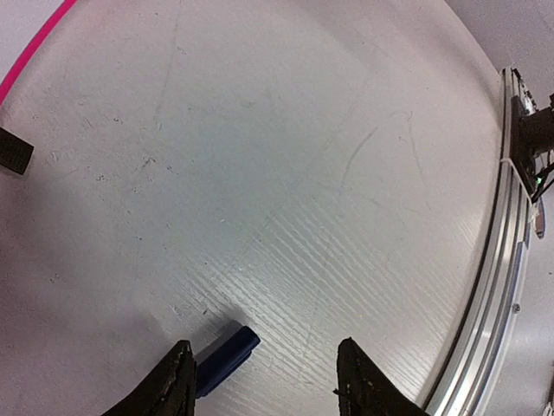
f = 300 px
Is the point at (x=99, y=125) or is the point at (x=314, y=239) the farther one from the camera? Answer in a sentence. -> The point at (x=314, y=239) is farther.
How far is the point at (x=61, y=242) from where the picture was taken? Tell me briefly. -> 0.108 meters or so.
Distance of the small dark-blue cap seen at (x=227, y=354) from the lens? Answer in a sentence. -> It's roughly 0.122 meters from the lens.
whats closer to the camera the point at (x=149, y=172) or the point at (x=346, y=266)
Answer in a sentence. -> The point at (x=149, y=172) is nearer the lens.
I'd like the distance from the camera to the point at (x=142, y=37). Answer in a sentence. -> It's about 0.144 meters away.
How much is the distance from the small dark-blue cap seen at (x=227, y=354) to the point at (x=314, y=239)? Tell me briefly. -> Approximately 0.075 meters.
Work out how far the point at (x=149, y=172) is from the point at (x=99, y=125). Answer in a sentence. -> My estimate is 0.036 meters.
